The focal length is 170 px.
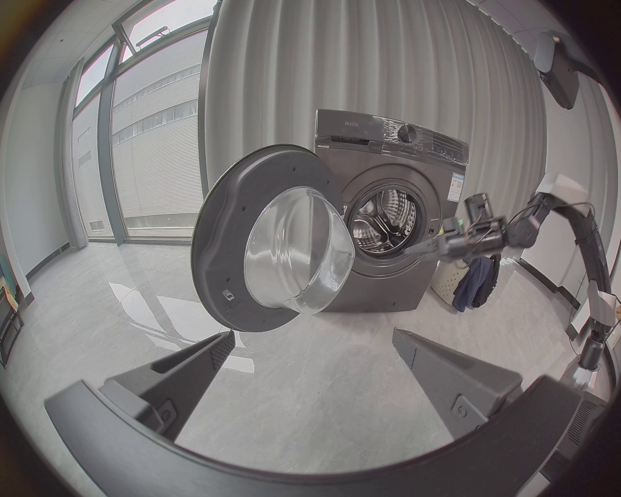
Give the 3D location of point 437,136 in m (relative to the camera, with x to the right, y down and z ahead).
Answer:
(0.443, -0.390, 0.429)

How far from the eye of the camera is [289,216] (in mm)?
310

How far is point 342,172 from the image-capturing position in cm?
51.6

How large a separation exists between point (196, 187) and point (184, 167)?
0.659ft

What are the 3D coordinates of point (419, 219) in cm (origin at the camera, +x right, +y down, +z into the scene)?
(43.5, -11.5, 59.5)

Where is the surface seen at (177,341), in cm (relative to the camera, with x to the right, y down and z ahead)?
(-59.7, 42.1, 57.4)

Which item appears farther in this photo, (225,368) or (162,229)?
(162,229)

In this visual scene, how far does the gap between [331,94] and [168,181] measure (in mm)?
1461

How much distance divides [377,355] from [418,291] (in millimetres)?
370

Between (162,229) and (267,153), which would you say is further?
(162,229)

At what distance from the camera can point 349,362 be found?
578 mm

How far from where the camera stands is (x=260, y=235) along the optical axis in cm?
28.5

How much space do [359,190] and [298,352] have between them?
0.66m

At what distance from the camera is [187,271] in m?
1.05

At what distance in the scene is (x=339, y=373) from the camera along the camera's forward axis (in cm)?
53.9

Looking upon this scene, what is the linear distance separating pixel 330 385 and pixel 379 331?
0.35m

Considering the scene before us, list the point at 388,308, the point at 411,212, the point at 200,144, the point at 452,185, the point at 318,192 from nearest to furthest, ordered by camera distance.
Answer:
1. the point at 318,192
2. the point at 452,185
3. the point at 411,212
4. the point at 388,308
5. the point at 200,144

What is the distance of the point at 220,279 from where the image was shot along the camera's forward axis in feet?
0.85

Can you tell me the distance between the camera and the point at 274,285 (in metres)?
0.30

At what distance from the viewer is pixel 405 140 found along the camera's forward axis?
437 millimetres

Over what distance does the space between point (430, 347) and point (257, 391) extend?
0.64 m

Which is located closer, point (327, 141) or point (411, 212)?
point (327, 141)

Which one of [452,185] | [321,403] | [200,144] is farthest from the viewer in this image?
[200,144]
